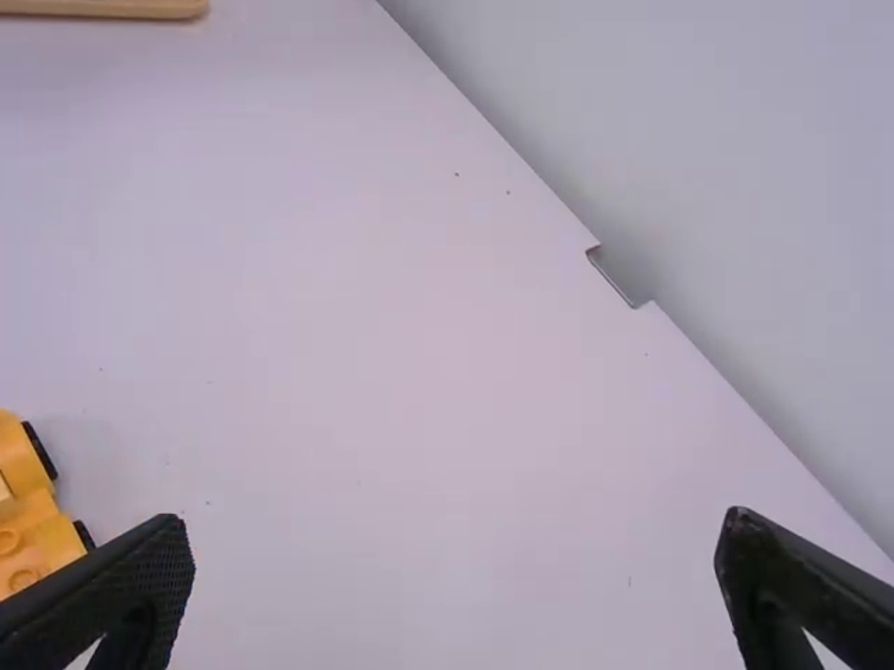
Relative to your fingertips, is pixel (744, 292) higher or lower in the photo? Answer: Higher
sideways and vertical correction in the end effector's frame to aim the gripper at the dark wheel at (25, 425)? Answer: Left: 16.9 cm; down: 5.1 cm
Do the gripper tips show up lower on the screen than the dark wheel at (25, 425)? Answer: Yes
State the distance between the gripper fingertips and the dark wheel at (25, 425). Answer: About 20.7 cm
